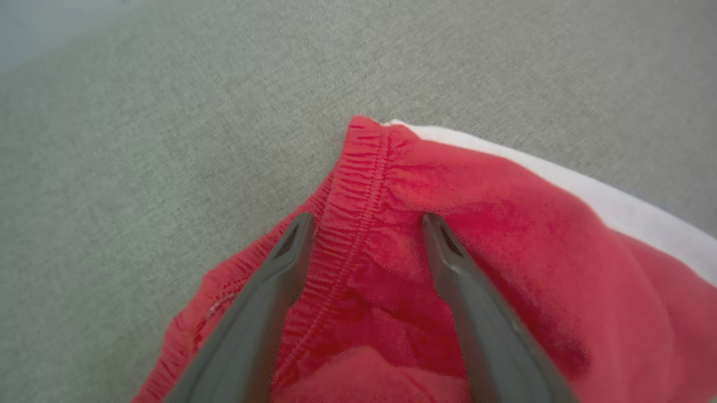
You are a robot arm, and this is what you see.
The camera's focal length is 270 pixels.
Question: For the log: distance between the spot at x=631, y=217 and the gathered elastic waistband located at x=359, y=185? Answer in inches.
Answer: 5.7

Question: For the log: distance between the spot at x=115, y=108 and the spot at x=198, y=373? Answer in inches.
Answer: 5.0

Question: For the log: distance between the spot at x=266, y=158 and the spot at x=186, y=144? Answer in inches.
Answer: 1.4

